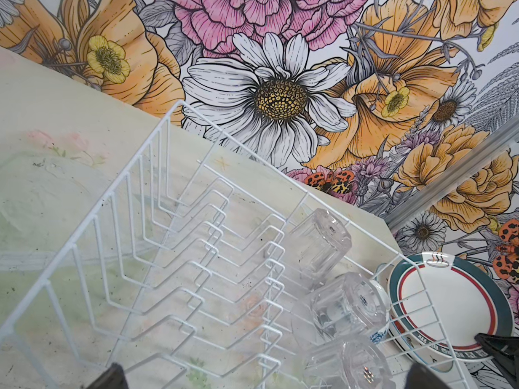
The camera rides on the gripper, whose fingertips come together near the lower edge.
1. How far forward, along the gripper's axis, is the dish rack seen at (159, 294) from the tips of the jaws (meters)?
0.181 meters.
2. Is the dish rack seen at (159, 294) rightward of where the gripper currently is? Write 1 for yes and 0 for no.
0
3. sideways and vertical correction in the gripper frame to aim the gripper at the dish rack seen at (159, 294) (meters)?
0.115 meters left / 0.116 meters down.
